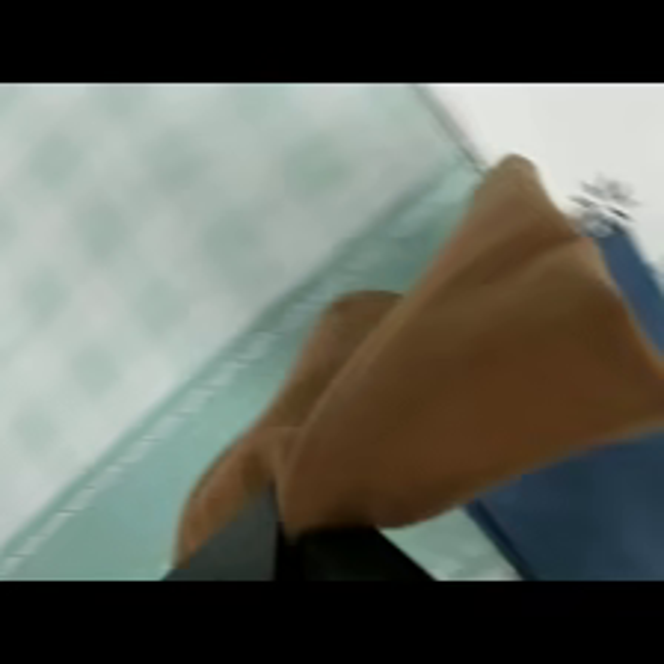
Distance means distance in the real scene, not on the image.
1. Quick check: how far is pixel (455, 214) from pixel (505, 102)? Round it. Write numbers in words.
Eight centimetres.
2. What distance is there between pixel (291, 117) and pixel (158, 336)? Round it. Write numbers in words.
Twenty-one centimetres.
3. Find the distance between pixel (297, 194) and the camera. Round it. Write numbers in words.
Fifty-two centimetres.
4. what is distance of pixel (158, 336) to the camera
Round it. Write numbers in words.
Fifty-seven centimetres.
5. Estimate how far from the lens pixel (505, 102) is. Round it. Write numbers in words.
Forty-seven centimetres.
